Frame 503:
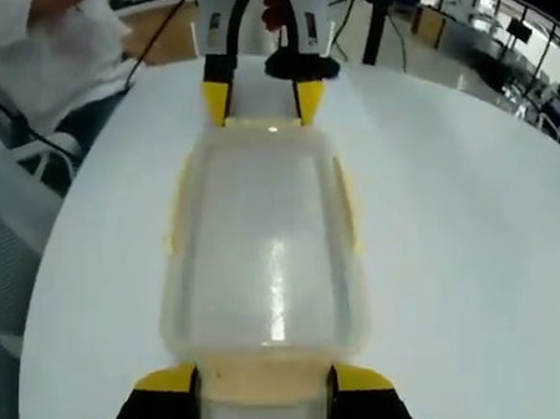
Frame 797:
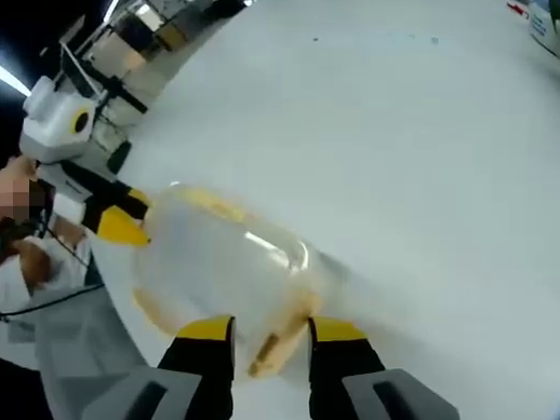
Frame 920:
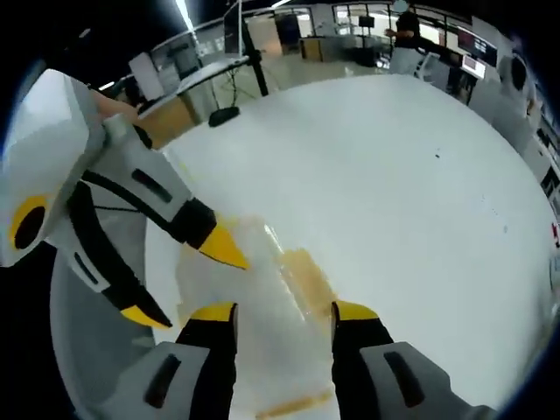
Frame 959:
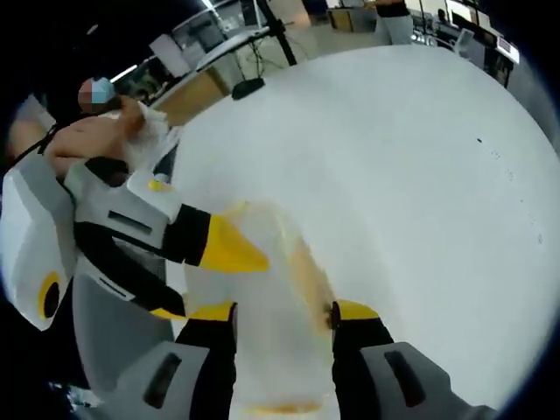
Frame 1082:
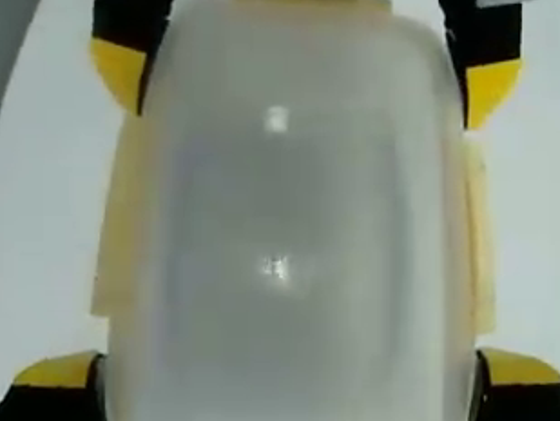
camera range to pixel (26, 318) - 167 millimetres
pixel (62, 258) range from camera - 175 millimetres
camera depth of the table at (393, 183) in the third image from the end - 252 millimetres
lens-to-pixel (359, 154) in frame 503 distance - 237 millimetres
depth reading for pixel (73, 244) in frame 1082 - 177 millimetres
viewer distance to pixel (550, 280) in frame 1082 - 179 millimetres
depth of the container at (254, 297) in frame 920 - 205 millimetres
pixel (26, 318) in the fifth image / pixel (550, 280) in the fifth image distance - 289 millimetres
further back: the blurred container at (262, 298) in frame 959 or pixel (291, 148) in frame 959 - pixel (291, 148) in frame 959
